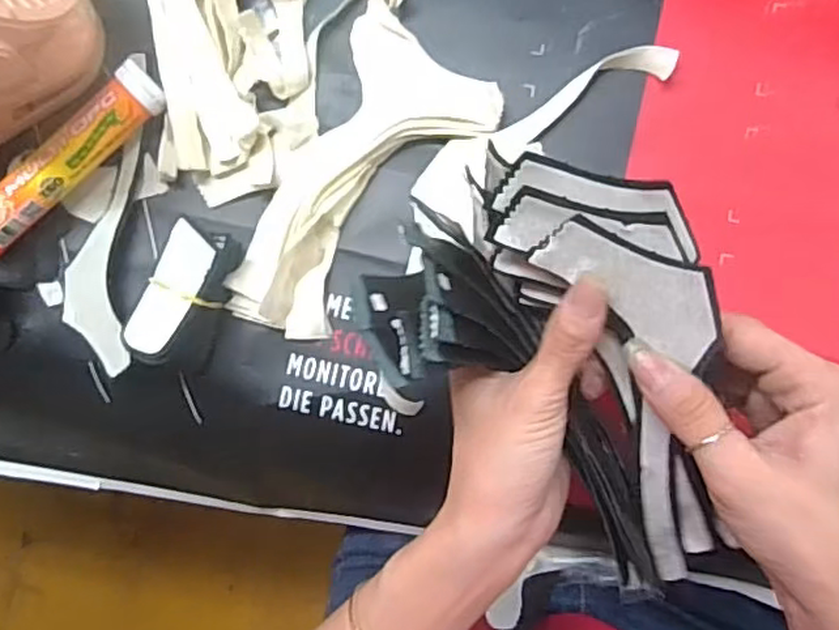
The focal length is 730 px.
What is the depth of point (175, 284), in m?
0.386
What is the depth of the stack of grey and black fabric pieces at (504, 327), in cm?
31.0
